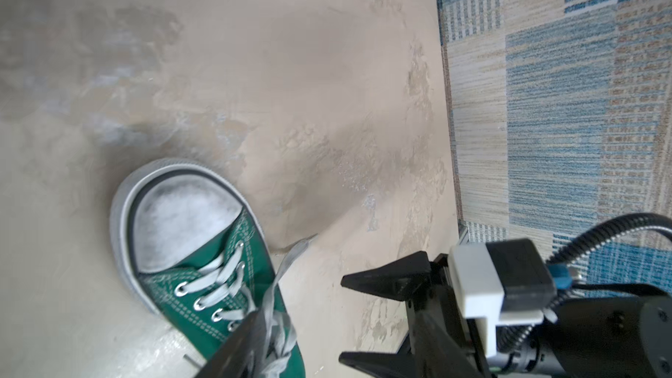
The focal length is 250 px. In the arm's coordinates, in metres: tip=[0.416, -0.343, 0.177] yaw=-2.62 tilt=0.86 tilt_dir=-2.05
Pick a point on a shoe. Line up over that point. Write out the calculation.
Shoe: pixel (187, 240)
Where the gripper would land: (219, 252)
Gap right in the image ≈ -0.021 m
Gap up in the image ≈ 0.013 m
Image right, in the arm's axes = (cos(yaw), sin(yaw)) = (cos(-2.62), sin(-2.62)) = (-0.867, -0.498)
Image up, in the arm's axes = (-sin(yaw), cos(yaw)) = (0.498, -0.867)
Move = gap right * image right + gap up * image up = -0.021 * (-0.867, -0.498) + 0.013 * (0.498, -0.867) = (0.025, -0.001) m
Target = tip + move = (0.416, -0.343) + (0.025, -0.001) = (0.441, -0.344) m
Length of the move = sqrt(0.025^2 + (-0.001)^2) = 0.025 m
Already lined up (within 0.02 m)? 0.025 >= 0.02, so no
